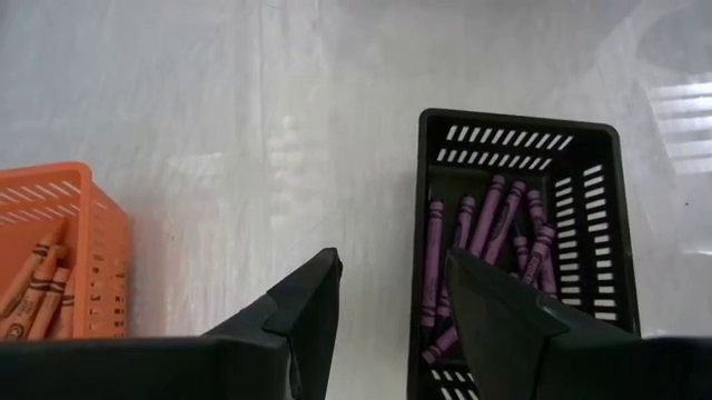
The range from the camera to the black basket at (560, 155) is 22.4 centimetres.
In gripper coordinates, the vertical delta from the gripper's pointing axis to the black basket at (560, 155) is 0.7 centimetres up.
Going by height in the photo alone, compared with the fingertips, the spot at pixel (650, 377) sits lower.
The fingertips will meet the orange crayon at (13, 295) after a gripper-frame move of 21.1 centimetres left, 6.6 centimetres down and 7.9 centimetres forward.
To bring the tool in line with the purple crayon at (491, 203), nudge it right.
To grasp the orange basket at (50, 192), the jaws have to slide left.
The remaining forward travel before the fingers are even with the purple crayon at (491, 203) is 12.4 centimetres.
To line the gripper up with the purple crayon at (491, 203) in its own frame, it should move 7.5 centimetres right and 2.5 centimetres down.
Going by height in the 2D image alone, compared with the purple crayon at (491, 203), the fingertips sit lower.
